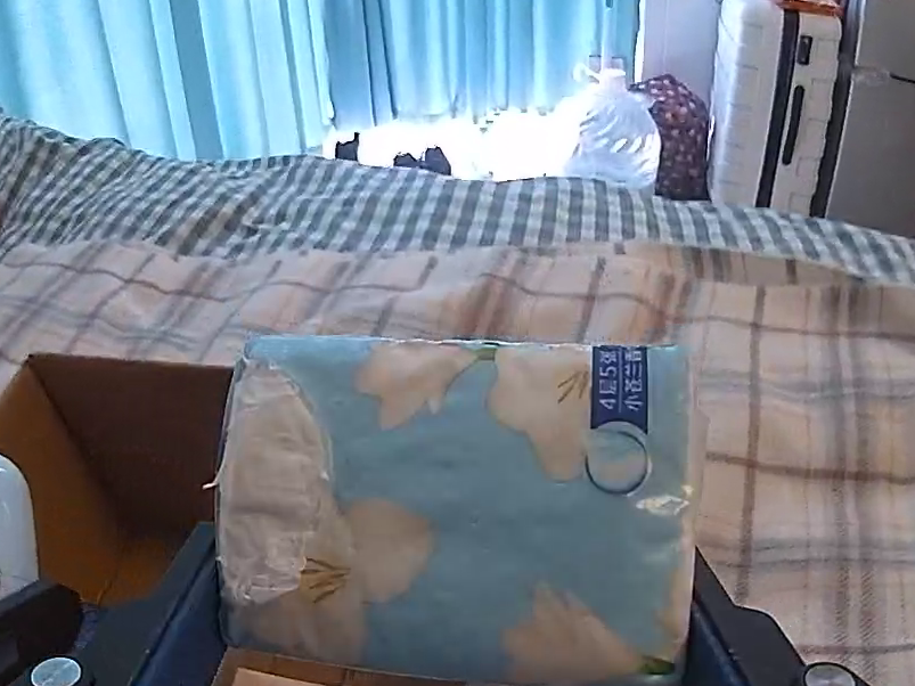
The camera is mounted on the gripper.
In the picture, would the blue flowered tissue pack be moved right or left to get to the cardboard box at (116, 443)?
Left.
Destination is the cardboard box at (116, 443). Moving the blue flowered tissue pack there: closer to the camera or farther from the camera?
Farther.
Quick check: is the blue flowered tissue pack more than 0.022 m wide?
Yes.
